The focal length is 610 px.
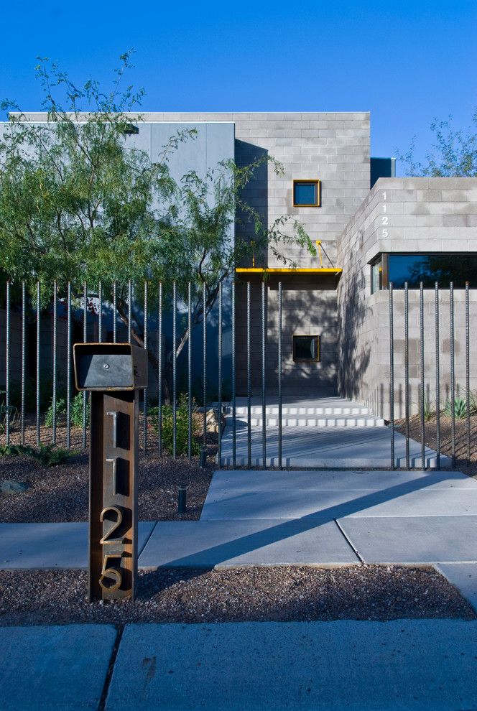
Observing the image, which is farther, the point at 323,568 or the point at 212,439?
the point at 212,439

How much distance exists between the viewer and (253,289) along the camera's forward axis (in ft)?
67.3

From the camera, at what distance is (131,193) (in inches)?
475

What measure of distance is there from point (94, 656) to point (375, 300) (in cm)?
1135

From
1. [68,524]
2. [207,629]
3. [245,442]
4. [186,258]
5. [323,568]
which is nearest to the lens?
[207,629]

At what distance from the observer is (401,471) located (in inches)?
337

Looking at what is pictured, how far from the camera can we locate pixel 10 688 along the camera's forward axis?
10.6 feet

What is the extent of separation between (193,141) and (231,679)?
691 inches

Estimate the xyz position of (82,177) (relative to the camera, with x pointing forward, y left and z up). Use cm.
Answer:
(1151, 294, 334)

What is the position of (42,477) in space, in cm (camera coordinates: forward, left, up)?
(784, 251, -156)

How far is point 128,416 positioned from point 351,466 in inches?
207

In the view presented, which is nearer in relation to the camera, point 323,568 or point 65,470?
point 323,568

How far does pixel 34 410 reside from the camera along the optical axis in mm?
13438

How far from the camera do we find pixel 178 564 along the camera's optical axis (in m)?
4.84

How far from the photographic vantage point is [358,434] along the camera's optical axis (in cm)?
1149

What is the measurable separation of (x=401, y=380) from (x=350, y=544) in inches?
340

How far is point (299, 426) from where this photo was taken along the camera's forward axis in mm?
12711

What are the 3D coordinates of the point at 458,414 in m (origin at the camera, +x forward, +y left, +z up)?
(12.26, -4.41, -1.19)

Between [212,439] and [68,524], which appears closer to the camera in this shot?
[68,524]

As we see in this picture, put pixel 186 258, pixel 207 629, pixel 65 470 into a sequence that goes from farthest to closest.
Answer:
pixel 186 258 → pixel 65 470 → pixel 207 629

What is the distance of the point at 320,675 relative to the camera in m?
3.34

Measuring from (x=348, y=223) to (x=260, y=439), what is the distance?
30.6 feet

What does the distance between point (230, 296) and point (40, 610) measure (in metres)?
14.4
